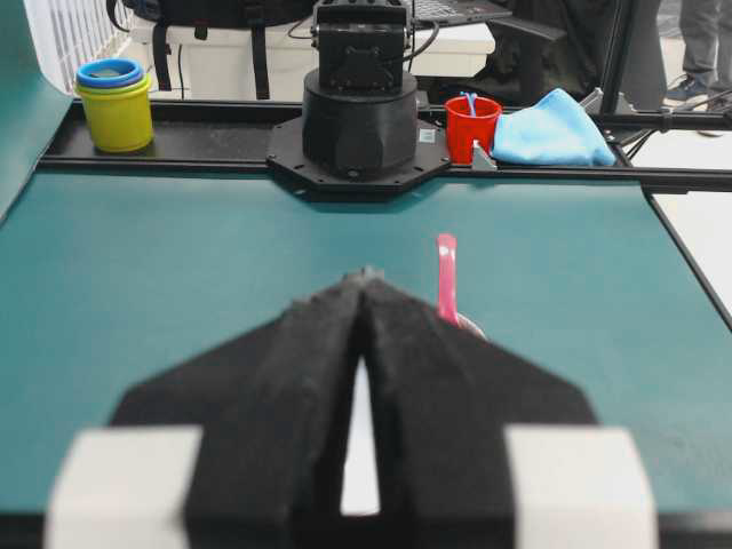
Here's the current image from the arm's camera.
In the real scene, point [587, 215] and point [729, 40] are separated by 250.3 cm, point to point.
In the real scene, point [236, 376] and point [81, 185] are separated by 71.0 cm, point to point.
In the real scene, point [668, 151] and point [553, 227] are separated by 30.4 cm, point to point.
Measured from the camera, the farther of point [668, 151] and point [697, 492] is point [668, 151].
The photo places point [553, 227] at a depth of 67.9 cm.
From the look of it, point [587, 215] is 69.8 cm from the camera.
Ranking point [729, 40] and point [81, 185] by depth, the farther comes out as point [729, 40].
